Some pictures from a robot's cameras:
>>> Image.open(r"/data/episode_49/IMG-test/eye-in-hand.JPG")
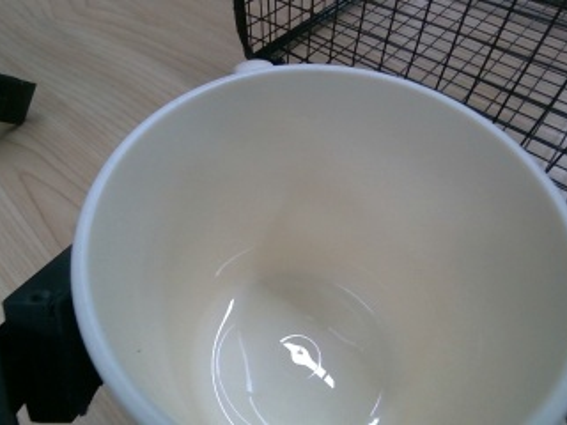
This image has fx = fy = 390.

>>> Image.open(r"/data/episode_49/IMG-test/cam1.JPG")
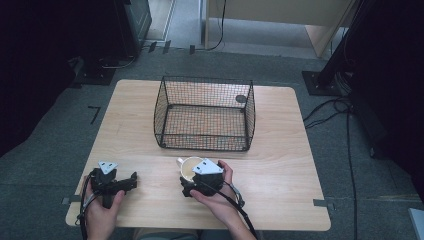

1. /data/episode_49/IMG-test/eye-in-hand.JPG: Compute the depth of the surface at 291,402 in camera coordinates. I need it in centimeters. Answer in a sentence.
The surface at 291,402 appears at a camera distance of 10.8 centimeters.
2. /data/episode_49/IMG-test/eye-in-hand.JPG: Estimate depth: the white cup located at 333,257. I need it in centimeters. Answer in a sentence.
From the lens, the white cup located at 333,257 is about 12.3 centimeters away.
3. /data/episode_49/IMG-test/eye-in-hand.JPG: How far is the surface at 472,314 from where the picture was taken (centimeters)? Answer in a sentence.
The camera depth at the surface at 472,314 is 8.7 centimeters.
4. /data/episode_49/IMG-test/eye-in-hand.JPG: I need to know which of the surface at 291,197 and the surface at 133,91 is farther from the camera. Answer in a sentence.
Depth comparison of the surface at 291,197 and the surface at 133,91: the farther is the surface at 133,91.
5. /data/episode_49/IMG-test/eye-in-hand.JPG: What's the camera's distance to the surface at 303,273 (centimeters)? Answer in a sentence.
From where the picture was taken, the surface at 303,273 is about 13.1 centimeters away.
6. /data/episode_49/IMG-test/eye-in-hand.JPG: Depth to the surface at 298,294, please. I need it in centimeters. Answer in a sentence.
Looking through the camera, the surface at 298,294 is about 13.0 centimeters away.
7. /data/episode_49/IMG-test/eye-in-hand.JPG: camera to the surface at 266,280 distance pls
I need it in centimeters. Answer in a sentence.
The z-distance from the camera to the surface at 266,280 is 13.1 centimeters.
